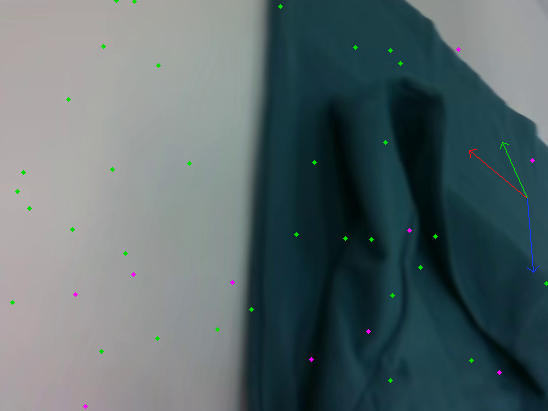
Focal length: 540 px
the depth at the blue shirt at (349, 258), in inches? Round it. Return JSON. {"estimate_in": 10}
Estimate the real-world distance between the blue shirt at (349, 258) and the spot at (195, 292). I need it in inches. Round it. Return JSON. {"estimate_in": 3}
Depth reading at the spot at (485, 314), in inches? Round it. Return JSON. {"estimate_in": 12}
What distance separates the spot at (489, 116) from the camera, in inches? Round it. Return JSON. {"estimate_in": 20}
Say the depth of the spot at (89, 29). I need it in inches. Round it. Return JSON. {"estimate_in": 8}
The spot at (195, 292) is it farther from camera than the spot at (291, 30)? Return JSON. {"estimate": false}
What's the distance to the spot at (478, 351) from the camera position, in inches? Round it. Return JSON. {"estimate_in": 12}
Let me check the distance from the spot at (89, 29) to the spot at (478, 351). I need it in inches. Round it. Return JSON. {"estimate_in": 10}
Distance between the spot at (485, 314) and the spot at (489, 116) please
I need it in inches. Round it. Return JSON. {"estimate_in": 10}
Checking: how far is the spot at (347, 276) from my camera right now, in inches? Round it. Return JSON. {"estimate_in": 10}
